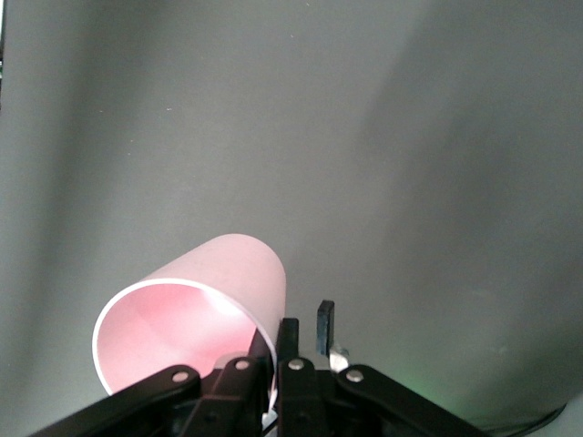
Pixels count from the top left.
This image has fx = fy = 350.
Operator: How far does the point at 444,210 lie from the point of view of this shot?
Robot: Approx. 56.3 cm.
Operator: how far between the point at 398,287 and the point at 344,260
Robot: Approx. 11.0 cm.
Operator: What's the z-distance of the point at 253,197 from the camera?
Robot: Approx. 57.6 cm.
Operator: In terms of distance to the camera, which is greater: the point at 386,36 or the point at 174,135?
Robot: The point at 174,135.
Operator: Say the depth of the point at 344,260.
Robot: Approx. 61.6 cm.
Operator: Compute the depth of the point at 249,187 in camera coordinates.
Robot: Approx. 57.0 cm.
